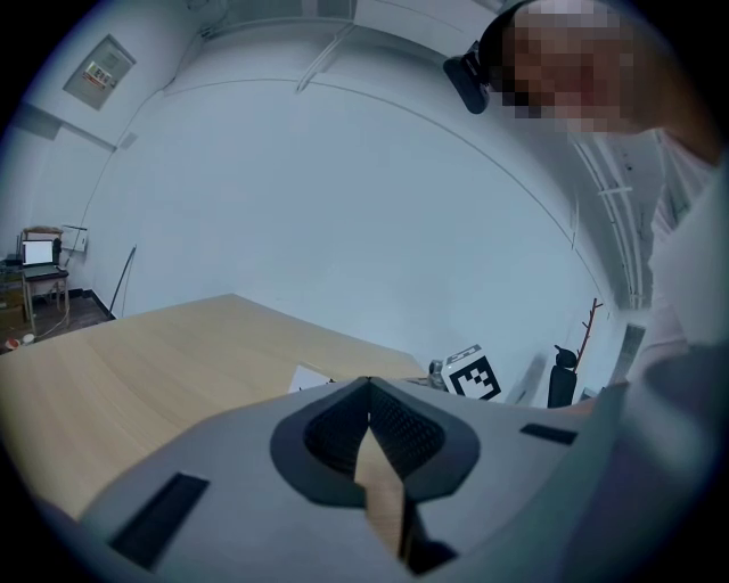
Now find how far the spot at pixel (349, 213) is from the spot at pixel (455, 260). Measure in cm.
59.3 cm.
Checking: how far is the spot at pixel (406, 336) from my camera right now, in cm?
87.5 cm.
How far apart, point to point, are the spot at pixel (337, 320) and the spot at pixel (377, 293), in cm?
23.5 cm.
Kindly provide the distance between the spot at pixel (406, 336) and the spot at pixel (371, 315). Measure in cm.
21.9 cm.
